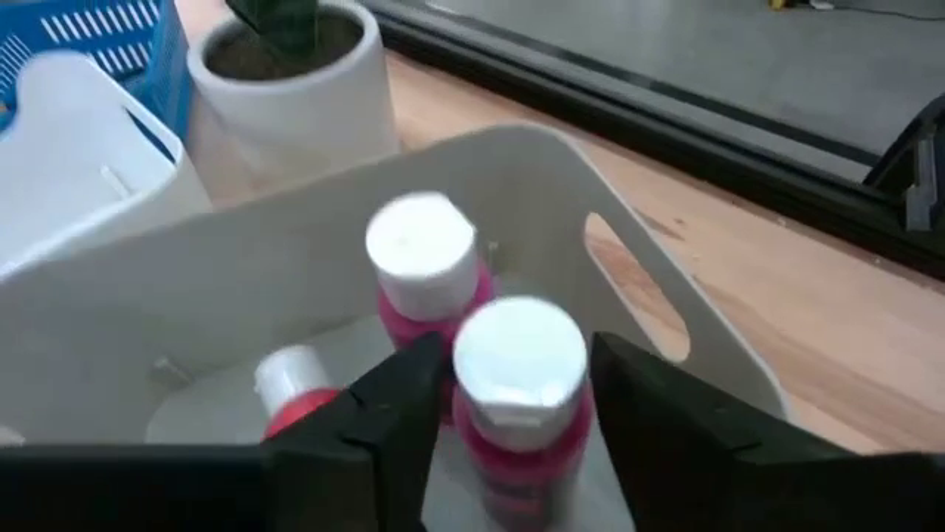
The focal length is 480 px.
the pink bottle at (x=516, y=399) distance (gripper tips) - 2.1 centimeters
